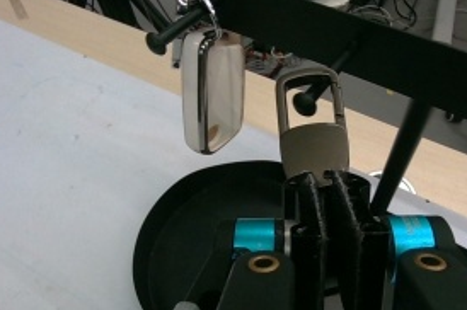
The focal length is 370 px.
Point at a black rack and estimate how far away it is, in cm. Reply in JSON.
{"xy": [452, 72], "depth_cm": 13.5}
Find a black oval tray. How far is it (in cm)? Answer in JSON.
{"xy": [171, 234], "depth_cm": 29.9}
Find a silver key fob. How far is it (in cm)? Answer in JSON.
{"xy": [212, 87], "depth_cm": 17.2}
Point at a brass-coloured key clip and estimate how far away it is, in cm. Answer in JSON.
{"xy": [312, 135], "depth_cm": 10.2}
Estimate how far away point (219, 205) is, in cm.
31.3
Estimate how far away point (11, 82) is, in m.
0.401
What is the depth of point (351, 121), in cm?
39.2
